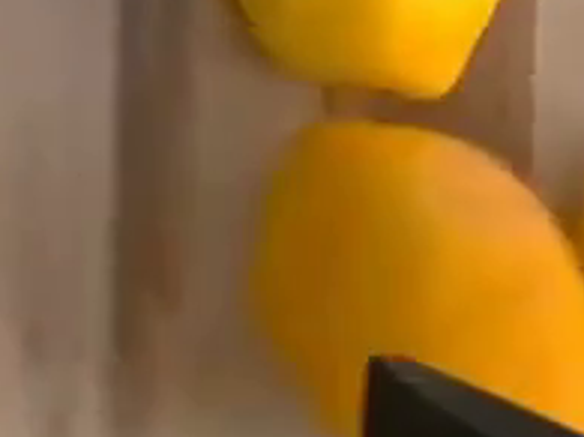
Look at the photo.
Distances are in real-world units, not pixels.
How much distance lies between the spot at column 435, row 145 and the spot at column 16, row 118, point to point? -> 8.5 centimetres
Estimate depth: the spot at column 280, row 339. -> 17.8 centimetres
Need depth of the spot at column 16, row 118 from the camera. -> 20.1 centimetres
Tell me how far into the scene the spot at column 124, row 312 sits, measured from the camera. -> 20.4 centimetres
Given the spot at column 525, row 426 and the spot at column 19, row 106, return the one closer to the camera. -> the spot at column 525, row 426
Give the depth of the spot at column 435, row 145 relative to the camera. -> 17.9 centimetres
